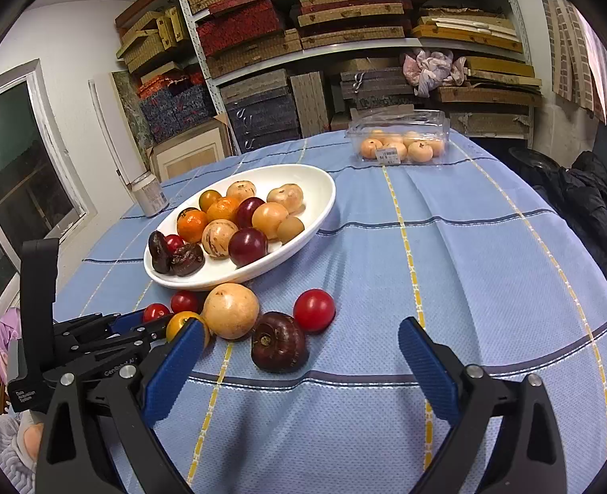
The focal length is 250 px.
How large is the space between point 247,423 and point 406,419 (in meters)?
0.102

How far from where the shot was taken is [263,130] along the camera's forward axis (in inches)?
50.84

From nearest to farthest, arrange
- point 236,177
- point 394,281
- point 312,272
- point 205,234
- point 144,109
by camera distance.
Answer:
point 394,281 < point 312,272 < point 205,234 < point 236,177 < point 144,109

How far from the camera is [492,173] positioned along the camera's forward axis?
0.922 feet

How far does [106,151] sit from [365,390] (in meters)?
1.714

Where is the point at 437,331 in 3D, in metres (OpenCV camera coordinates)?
(0.096, 0.060, 0.149)

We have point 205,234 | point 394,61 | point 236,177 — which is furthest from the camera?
point 394,61

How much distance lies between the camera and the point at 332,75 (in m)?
1.112

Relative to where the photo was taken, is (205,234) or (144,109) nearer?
(205,234)

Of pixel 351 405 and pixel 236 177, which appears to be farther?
pixel 236 177

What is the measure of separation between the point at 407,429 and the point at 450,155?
0.414 m

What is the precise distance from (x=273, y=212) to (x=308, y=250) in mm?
53

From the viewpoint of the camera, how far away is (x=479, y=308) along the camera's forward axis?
148 mm

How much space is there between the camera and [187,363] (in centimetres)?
8.8

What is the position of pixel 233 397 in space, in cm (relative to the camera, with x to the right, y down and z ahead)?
(-5.0, 10.8, 14.7)

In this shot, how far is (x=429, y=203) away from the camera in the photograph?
0.860ft

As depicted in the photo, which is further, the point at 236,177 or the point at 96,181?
the point at 96,181

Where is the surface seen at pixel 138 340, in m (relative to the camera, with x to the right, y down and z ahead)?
(-0.126, 0.071, 0.147)

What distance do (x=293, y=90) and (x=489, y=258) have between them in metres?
1.307

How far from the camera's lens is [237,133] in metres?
1.312

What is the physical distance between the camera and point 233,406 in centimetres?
14.2

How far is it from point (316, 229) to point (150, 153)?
64.47 inches

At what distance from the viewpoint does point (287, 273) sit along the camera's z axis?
0.763 feet
